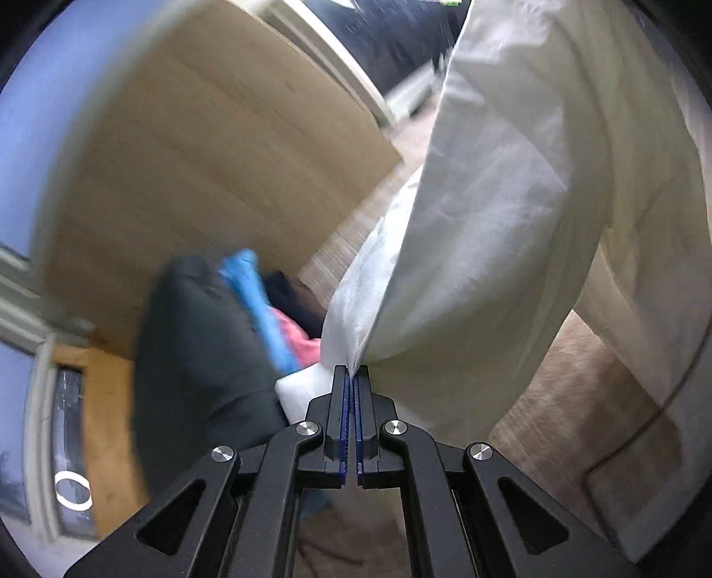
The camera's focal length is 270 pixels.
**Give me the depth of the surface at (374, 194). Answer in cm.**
It's about 34.2 centimetres away.

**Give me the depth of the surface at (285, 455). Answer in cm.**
It's about 6.3 centimetres away.

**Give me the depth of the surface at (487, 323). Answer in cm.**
It's about 11.1 centimetres away.

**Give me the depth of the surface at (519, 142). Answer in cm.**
It's about 8.5 centimetres away.

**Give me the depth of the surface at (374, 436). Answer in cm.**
It's about 7.5 centimetres away.

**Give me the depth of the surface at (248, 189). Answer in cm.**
It's about 29.5 centimetres away.

